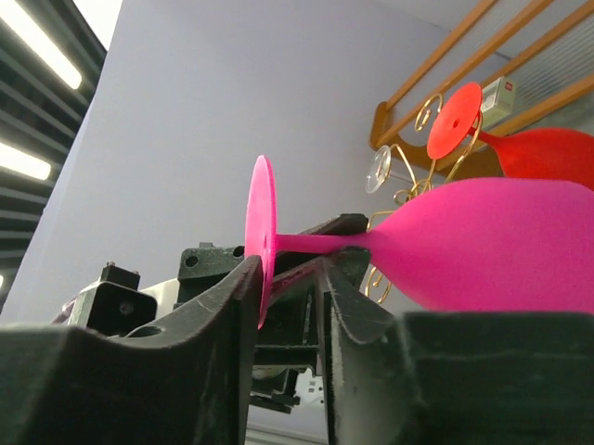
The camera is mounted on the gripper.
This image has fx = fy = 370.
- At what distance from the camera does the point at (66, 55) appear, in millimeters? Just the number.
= 2588
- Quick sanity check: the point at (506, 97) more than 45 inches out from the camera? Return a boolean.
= False
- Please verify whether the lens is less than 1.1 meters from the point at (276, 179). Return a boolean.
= True
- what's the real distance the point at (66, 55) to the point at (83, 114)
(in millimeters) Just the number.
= 510
